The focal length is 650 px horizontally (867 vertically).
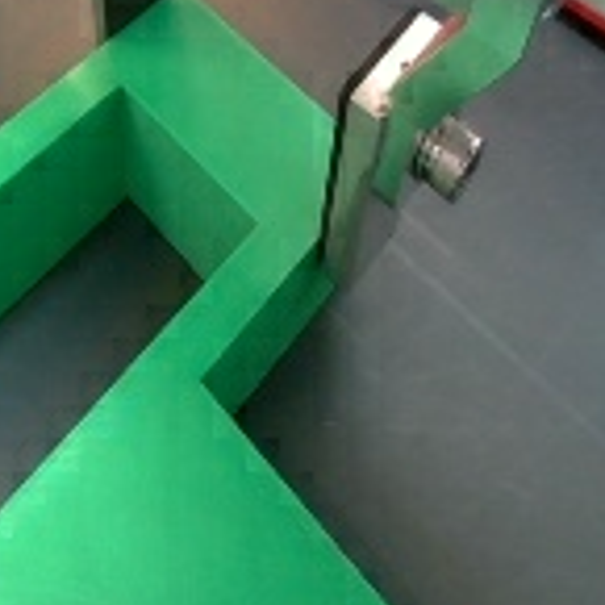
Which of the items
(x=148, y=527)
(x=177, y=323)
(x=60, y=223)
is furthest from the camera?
(x=60, y=223)

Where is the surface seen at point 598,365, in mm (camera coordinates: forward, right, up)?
(164, 68, -11)

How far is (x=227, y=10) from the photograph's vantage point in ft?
0.650

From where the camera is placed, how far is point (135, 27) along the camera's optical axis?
15.8cm

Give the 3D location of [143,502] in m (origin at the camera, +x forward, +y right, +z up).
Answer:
(0.104, -0.026, -0.024)

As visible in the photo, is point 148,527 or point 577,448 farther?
point 577,448

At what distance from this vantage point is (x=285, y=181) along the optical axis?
0.135 m

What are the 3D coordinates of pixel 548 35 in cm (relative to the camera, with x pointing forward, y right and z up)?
(21.4, 7.6, 6.3)

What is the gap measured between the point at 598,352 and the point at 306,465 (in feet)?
0.245

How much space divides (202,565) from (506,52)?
2.91 inches

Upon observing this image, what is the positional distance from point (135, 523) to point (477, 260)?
0.105m

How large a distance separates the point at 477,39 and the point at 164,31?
0.085 m

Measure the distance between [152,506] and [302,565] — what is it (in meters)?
0.025

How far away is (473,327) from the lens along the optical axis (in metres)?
0.163

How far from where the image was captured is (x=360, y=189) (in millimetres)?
122

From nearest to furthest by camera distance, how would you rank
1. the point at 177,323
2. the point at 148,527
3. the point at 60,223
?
the point at 148,527
the point at 177,323
the point at 60,223

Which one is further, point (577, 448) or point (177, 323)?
point (577, 448)

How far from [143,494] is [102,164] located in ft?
0.226

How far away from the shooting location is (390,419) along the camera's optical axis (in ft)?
0.487

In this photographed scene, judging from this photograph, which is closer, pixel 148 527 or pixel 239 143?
pixel 148 527

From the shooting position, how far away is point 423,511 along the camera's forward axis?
0.141 metres

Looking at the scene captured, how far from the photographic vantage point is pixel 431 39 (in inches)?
4.40

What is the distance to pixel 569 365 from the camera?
162 millimetres
